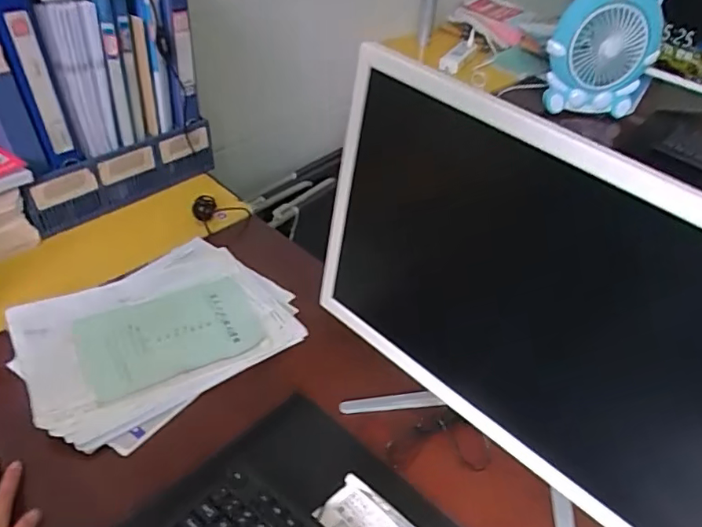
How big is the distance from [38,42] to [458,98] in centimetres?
57.7

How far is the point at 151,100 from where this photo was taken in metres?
0.895

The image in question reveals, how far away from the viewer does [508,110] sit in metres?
0.422

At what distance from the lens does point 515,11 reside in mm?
1910

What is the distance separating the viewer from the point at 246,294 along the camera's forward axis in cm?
79.0

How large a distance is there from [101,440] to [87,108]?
1.579 ft

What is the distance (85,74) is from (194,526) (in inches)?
24.36

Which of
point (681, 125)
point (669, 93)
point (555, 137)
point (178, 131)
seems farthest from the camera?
point (669, 93)

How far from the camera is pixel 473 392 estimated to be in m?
0.549

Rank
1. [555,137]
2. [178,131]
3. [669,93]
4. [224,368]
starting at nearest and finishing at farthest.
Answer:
[555,137]
[224,368]
[178,131]
[669,93]

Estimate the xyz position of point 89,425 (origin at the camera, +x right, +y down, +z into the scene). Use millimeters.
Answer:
(-288, 181, 609)

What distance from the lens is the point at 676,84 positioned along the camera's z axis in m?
1.473

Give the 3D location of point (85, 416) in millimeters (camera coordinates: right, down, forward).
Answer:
(-294, 173, 616)

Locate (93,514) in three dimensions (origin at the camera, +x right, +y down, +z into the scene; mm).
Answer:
(-352, 346, 744)

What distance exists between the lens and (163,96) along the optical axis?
2.976ft

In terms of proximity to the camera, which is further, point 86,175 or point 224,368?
point 86,175

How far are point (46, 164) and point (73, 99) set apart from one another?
105 millimetres

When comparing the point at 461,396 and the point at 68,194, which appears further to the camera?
the point at 68,194

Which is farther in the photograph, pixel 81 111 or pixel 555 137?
pixel 81 111

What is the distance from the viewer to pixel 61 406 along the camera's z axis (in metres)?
0.623

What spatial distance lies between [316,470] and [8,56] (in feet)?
2.060

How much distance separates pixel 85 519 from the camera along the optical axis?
737 millimetres

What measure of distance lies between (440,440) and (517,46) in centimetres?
144.0
